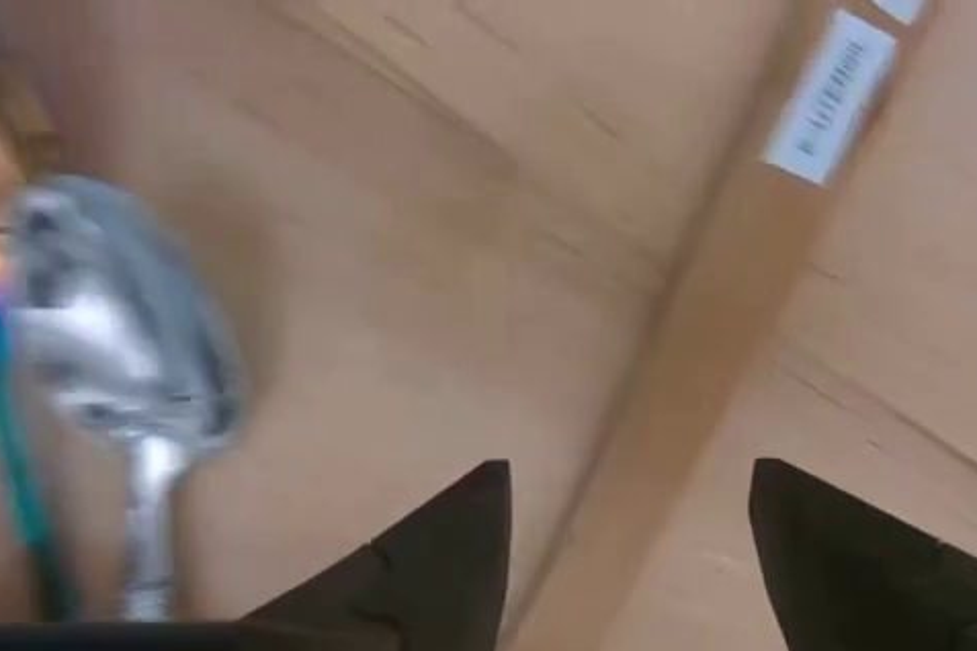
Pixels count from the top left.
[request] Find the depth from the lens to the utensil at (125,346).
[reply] 12 cm
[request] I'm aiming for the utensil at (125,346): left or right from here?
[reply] Left
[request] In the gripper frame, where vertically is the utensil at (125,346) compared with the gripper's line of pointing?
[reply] 2 cm up
